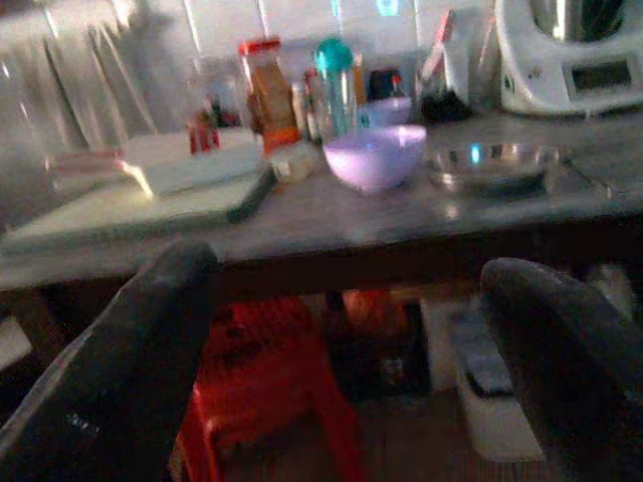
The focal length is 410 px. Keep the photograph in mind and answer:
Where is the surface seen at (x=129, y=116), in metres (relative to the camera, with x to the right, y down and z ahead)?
(-0.503, -0.321, 1.035)

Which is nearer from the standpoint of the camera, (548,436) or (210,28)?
(548,436)

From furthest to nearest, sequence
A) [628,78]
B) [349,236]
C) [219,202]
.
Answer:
1. [628,78]
2. [219,202]
3. [349,236]

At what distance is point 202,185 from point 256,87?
40.2cm

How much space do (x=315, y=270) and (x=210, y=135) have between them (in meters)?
0.358

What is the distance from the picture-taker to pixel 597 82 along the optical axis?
27.85 inches

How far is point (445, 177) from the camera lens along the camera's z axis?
0.458m

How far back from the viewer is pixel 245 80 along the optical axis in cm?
94.0

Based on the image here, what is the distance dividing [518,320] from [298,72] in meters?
1.025

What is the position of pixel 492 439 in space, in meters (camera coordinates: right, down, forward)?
(0.365, 0.429, 0.870)

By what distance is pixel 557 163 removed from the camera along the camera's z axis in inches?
18.97

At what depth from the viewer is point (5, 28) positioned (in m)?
0.953

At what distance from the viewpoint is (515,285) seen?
0.285 ft

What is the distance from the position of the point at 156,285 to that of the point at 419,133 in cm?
51.8

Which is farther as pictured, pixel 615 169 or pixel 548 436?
pixel 615 169

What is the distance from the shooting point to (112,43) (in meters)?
0.942

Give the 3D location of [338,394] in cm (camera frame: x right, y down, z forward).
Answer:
(2.5, 28.4, 75.0)

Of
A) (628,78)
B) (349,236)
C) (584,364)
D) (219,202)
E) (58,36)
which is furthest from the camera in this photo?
(58,36)

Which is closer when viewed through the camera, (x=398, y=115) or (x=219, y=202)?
(x=219, y=202)

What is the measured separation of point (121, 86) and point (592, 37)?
103.3 cm

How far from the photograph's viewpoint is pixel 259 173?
0.631 metres

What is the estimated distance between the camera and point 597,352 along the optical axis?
0.206ft

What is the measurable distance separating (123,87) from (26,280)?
27.81 inches
